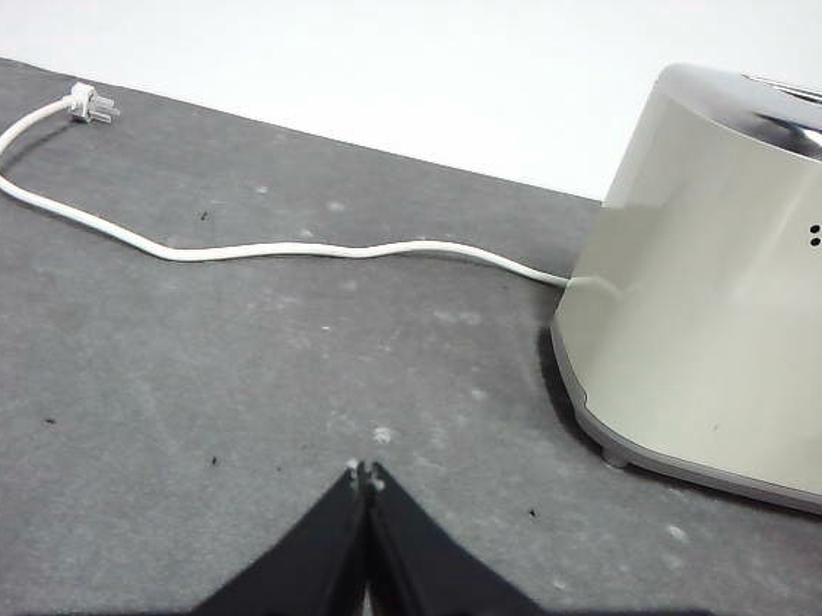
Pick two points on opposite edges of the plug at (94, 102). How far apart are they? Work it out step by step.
Real size: about 3.7 cm
Edges: (73, 102), (113, 102)
Apparent size = 113 - 73 = 40 px
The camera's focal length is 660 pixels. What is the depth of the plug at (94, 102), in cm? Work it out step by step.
Depth = focal length * real size / apparent size = 660 * 3.7 / 40 = 61.0 cm
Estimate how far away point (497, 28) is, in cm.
68.0
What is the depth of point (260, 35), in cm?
69.5
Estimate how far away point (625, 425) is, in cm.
33.0
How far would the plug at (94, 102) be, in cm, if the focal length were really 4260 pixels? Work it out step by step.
Depth = focal length * real size / apparent size = 4260 * 3.7 / 40 = 394.1 cm
